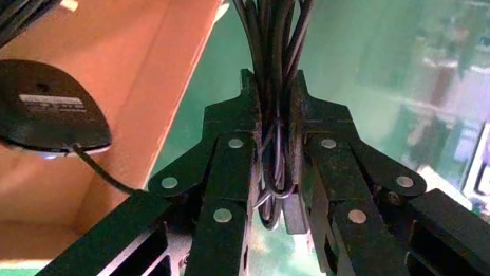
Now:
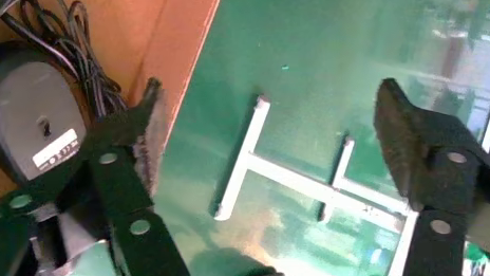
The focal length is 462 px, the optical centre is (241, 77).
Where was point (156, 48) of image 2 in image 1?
[146, 79]
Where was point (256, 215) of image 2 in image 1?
hidden
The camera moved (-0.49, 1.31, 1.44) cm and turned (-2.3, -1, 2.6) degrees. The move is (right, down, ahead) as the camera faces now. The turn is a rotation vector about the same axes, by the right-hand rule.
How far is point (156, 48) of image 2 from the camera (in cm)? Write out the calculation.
In image 1: (146, 79)
Lens distortion: small
Corrected for the turn = (146, 79) rotated by (2.3, 1, -2.6) degrees = (154, 65)
Disparity in y = 65 - 48 = 17 px
Pixels from centre = 65 - 77 = -12 px
Depth = (focal length × move down - pixels from centre × move ahead) / disparity = (462 × 1.31 - (-12) × 1.44) / 17 = (605.22 - (-17.28)) / 17 = 622.5 / 17 = 36.6 cm
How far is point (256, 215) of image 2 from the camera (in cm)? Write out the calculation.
In image 1: hidden, so can't triangulate
Estimated depth ≈ 212.2 cm
